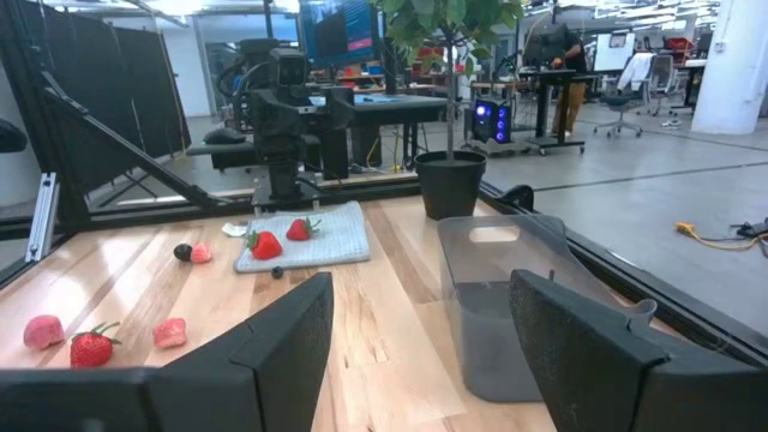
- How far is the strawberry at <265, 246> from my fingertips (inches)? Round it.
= 17
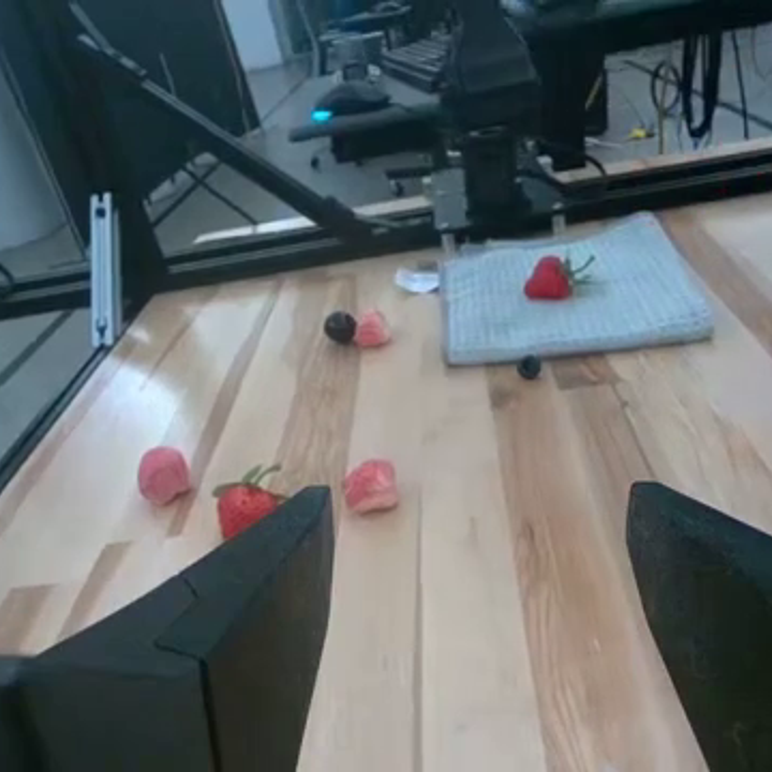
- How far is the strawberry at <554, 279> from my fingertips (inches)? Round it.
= 17
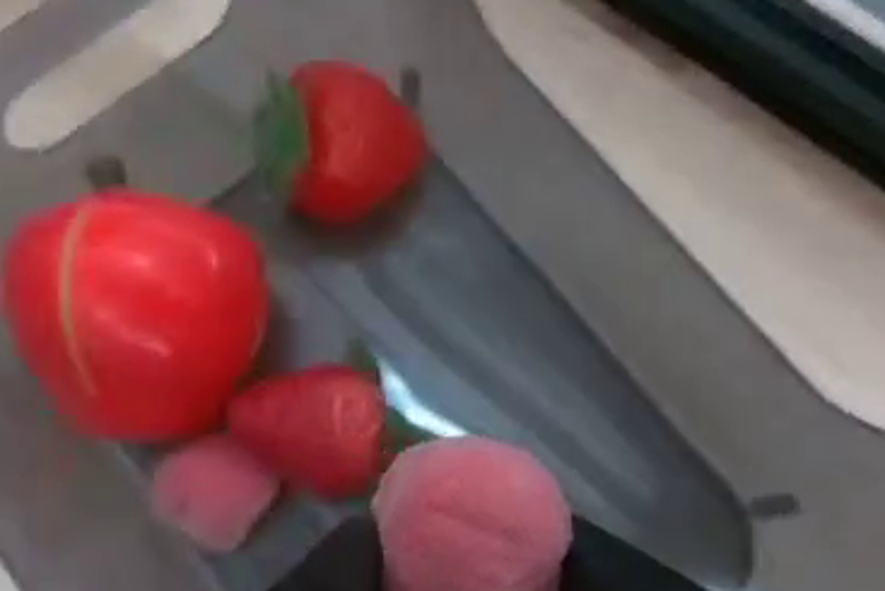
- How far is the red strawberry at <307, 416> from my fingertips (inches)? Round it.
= 3
